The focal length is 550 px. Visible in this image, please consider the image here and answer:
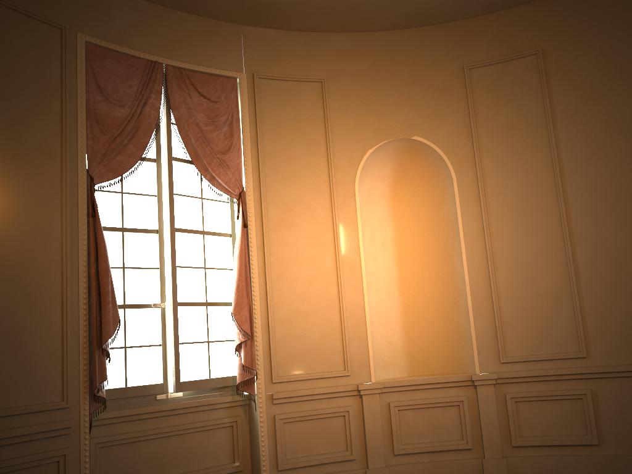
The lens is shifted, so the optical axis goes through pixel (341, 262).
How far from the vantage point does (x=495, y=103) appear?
5.13 m

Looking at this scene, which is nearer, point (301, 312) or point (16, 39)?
point (16, 39)

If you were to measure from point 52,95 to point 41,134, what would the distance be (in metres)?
0.33

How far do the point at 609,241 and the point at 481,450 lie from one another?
6.88ft

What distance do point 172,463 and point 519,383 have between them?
2.97 metres

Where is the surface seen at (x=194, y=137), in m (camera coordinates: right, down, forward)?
(-1.25, -1.07, 4.67)

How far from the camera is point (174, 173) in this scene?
466cm

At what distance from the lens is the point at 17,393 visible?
348 centimetres

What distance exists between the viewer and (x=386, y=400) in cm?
484

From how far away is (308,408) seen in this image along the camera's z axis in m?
4.70

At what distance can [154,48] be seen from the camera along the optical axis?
4.63m

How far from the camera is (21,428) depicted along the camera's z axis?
3432mm

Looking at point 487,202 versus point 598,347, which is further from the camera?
point 487,202

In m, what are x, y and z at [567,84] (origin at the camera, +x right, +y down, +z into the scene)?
(2.03, -1.60, 4.91)

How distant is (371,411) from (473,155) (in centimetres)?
253

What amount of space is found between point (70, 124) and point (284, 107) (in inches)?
73.6

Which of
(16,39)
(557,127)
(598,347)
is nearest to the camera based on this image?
(16,39)

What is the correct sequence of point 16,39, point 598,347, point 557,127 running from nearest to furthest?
point 16,39, point 598,347, point 557,127

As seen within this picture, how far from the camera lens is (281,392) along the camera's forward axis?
4.65 meters

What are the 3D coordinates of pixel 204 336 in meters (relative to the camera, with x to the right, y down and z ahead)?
(-1.15, 0.63, 4.60)

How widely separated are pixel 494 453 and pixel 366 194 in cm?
264

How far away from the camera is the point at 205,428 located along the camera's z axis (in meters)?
4.52

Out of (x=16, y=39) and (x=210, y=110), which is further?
(x=210, y=110)
